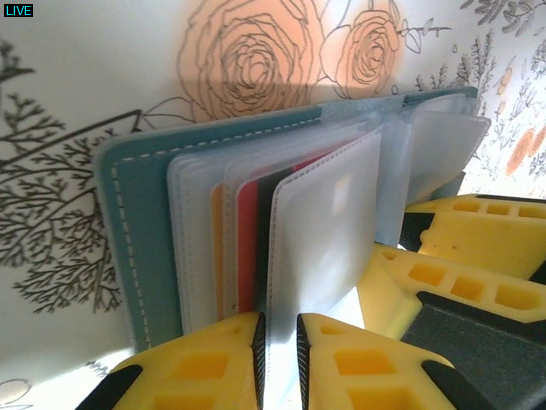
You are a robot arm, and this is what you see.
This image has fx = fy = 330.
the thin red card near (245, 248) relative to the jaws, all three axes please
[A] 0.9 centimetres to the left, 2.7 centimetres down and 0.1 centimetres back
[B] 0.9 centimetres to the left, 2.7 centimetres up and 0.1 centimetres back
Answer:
[B] 0.9 centimetres to the left, 2.7 centimetres up and 0.1 centimetres back
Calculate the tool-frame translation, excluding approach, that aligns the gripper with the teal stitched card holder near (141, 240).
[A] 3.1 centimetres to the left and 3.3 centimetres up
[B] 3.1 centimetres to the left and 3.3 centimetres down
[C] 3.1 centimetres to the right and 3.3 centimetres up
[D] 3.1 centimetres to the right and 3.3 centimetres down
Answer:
[A] 3.1 centimetres to the left and 3.3 centimetres up
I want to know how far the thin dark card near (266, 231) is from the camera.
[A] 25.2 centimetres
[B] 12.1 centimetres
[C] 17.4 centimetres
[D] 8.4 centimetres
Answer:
[D] 8.4 centimetres
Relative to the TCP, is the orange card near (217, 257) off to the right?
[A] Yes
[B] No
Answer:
[B] No
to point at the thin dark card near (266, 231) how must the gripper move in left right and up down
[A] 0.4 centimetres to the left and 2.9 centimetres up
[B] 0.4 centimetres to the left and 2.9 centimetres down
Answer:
[A] 0.4 centimetres to the left and 2.9 centimetres up
